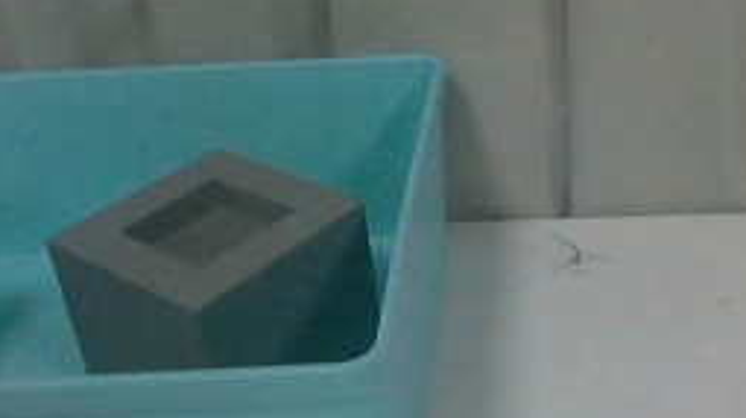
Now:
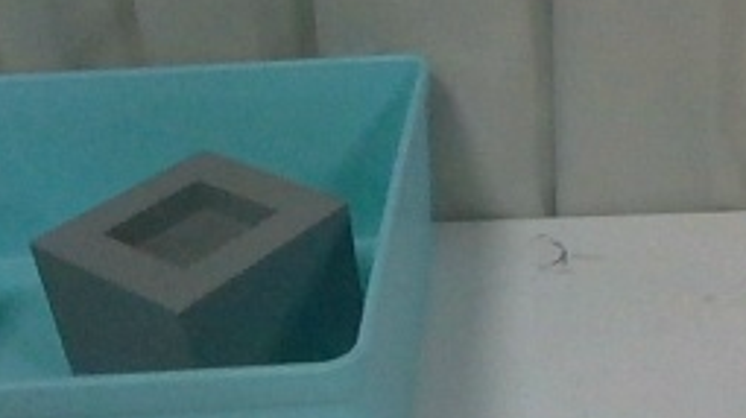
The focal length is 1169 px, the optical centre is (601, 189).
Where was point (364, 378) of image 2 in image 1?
[380, 378]
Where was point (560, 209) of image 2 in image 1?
[574, 209]
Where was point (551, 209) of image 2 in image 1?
[565, 209]
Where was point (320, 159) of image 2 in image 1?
[334, 158]
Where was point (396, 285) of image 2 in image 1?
[411, 285]
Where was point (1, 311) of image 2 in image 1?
[17, 309]
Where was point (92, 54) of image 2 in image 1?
[107, 52]
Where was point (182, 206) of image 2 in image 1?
[198, 204]
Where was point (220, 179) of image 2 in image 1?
[236, 178]
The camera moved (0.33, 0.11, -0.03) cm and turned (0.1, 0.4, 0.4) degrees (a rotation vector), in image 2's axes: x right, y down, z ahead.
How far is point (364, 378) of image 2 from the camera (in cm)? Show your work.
In image 1: (380, 378)
Lens distortion: small
Corrected for the turn = (380, 378) rotated by (-0.1, -0.4, -0.4) degrees = (373, 382)
Disparity in x = 373 - 364 = 9 px, too small to triangulate
Depth by eye ≈ 37.1 cm
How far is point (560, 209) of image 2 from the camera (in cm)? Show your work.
In image 1: (574, 209)
Lens distortion: small
Corrected for the turn = (574, 209) rotated by (-0.1, -0.4, -0.4) degrees = (566, 211)
Disparity in x = 566 - 560 = 6 px, too small to triangulate
Depth by eye ≈ 62.8 cm
